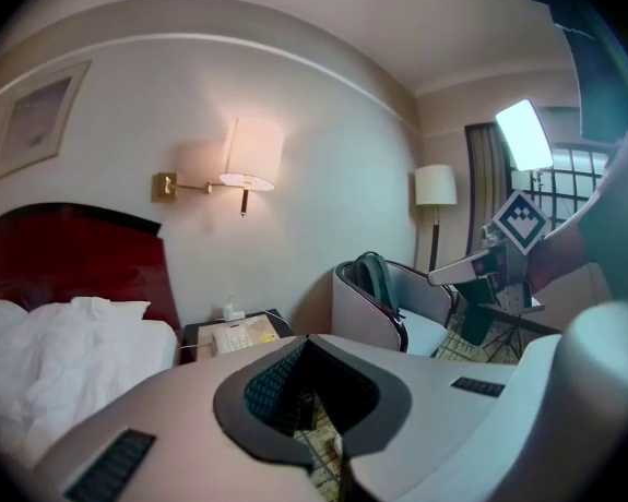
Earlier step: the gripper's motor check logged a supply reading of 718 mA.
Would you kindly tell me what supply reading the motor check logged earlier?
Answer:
718 mA
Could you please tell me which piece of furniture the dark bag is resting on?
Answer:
The dark bag is on the armchair.
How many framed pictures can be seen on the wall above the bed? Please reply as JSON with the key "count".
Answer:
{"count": 1}
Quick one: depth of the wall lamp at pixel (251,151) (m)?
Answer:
Roughly 0.55 m
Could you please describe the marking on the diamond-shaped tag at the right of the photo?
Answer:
It has a dark square with a blocky white pattern inside, surrounded by a white border.
